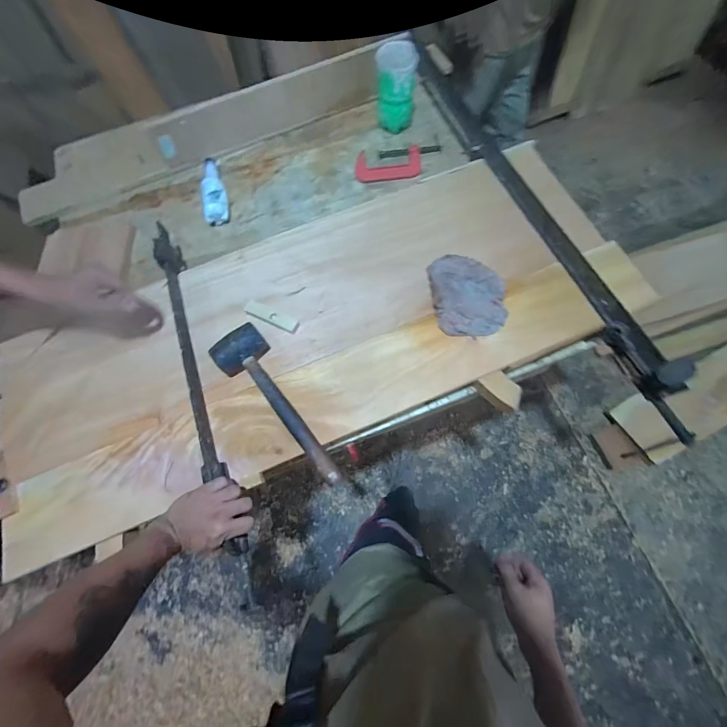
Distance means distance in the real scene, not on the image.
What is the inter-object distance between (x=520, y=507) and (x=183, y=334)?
4.198 feet

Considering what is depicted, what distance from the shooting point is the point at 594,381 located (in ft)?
4.699

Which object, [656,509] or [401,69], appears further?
[656,509]

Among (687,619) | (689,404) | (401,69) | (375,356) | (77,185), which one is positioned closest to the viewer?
(375,356)

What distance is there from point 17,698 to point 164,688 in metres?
1.366

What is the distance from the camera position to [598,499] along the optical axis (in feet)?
4.325

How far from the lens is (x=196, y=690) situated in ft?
3.848

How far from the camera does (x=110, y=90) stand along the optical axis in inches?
55.63

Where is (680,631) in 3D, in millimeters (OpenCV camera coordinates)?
(1056, 892, 1162)

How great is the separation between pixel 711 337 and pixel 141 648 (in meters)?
2.389

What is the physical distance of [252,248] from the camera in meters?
0.776

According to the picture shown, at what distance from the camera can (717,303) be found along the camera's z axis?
1.298 metres

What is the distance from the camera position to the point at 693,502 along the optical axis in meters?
1.306

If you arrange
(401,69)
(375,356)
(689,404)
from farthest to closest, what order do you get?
1. (689,404)
2. (401,69)
3. (375,356)

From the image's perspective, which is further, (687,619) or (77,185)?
(687,619)

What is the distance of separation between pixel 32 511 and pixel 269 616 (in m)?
0.932

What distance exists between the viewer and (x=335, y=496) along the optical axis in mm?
1360

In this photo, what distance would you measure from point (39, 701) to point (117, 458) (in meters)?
0.454

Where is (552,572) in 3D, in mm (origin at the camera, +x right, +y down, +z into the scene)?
(673, 743, 1243)

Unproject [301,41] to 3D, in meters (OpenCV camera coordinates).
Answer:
(-0.250, -1.289, 1.400)

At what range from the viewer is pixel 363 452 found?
1.417 m

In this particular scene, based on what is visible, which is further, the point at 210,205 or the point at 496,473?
the point at 496,473

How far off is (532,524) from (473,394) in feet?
2.956
